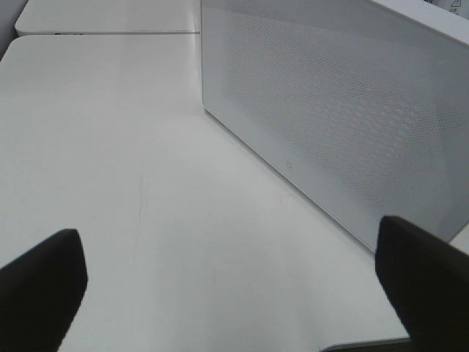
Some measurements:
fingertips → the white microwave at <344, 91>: 25.1 cm
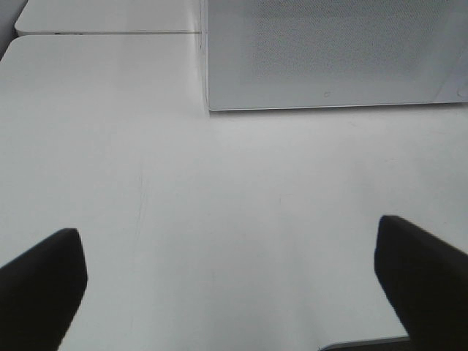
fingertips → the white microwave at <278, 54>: 40.1 cm
